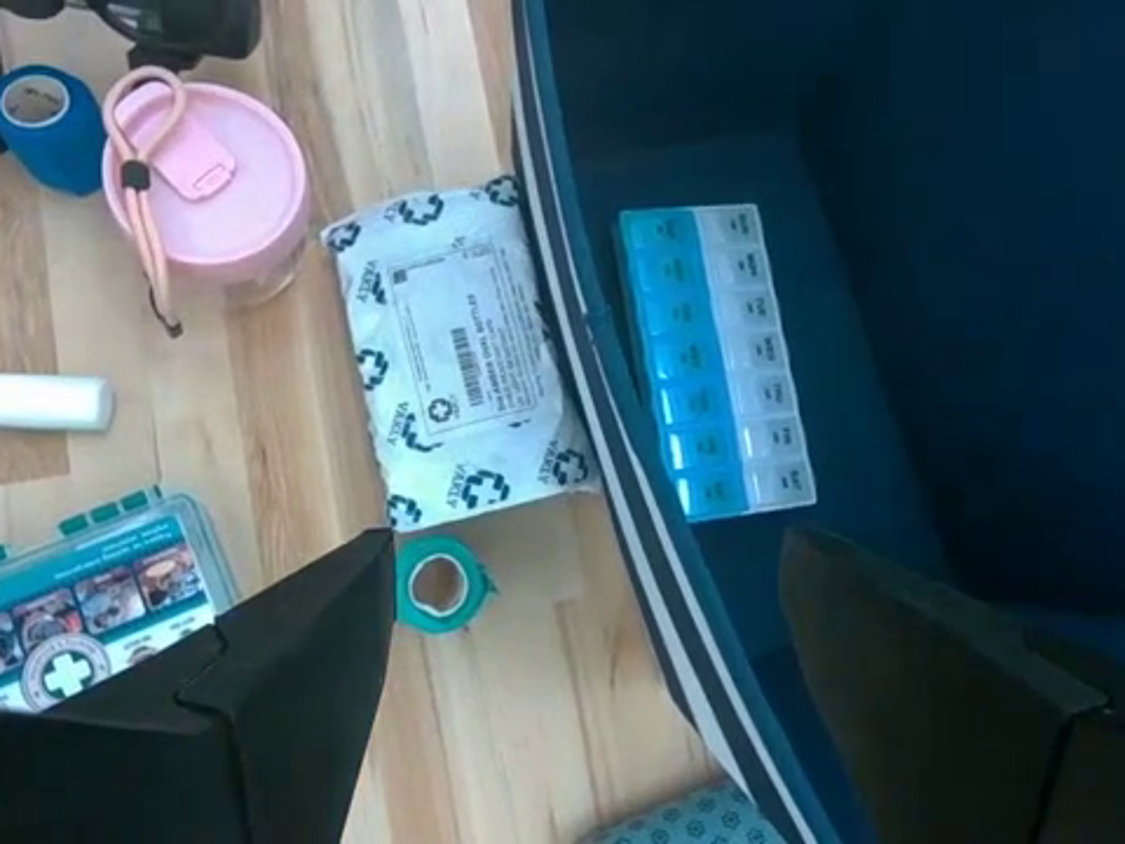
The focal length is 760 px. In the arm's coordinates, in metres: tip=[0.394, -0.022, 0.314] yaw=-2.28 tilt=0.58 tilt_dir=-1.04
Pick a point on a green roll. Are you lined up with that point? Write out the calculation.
Green roll: pixel (439, 584)
Going straight down, the gripper lands at: (424, 564)
Gap right in the picture ≈ 0.008 m
Gap up in the picture ≈ -0.011 m
Picture right, in the arm's axes = (cos(yaw), sin(yaw)) = (cos(-2.28), sin(-2.28)) = (-0.651, -0.759)
Picture up, in the arm's axes = (-sin(yaw), cos(yaw)) = (0.759, -0.651)
Move = gap right · picture right + gap up · picture up = 0.008 · (-0.651, -0.759) + (-0.011) · (0.759, -0.651) = (-0.014, 0.001) m
New position = tip + move = (0.394, -0.022) + (-0.014, 0.001) = (0.380, -0.021) m
Length of the move = √((-0.014)² + 0.001²) = 0.014 m
Lined up (within 0.02 m)? 0.014 < 0.02, so yes
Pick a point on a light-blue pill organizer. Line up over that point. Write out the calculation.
Light-blue pill organizer: pixel (718, 355)
Going straight down, the gripper lands at: (424, 564)
Gap right in the picture ≈ 0.168 m
Gap up in the picture ≈ 0.120 m
Picture right, in the arm's axes = (cos(yaw), sin(yaw)) = (cos(-2.28), sin(-2.28)) = (-0.651, -0.759)
Picture up, in the arm's axes = (-sin(yaw), cos(yaw)) = (0.759, -0.651)
Move = gap right · picture right + gap up · picture up = 0.168 · (-0.651, -0.759) + 0.120 · (0.759, -0.651) = (-0.018, -0.206) m
New position = tip + move = (0.394, -0.022) + (-0.018, -0.206) = (0.376, -0.228) m
Length of the move = √((-0.018)² + (-0.206)²) = 0.207 m
Lined up already (within 0.02 m)? 0.207 ≥ 0.02, so no
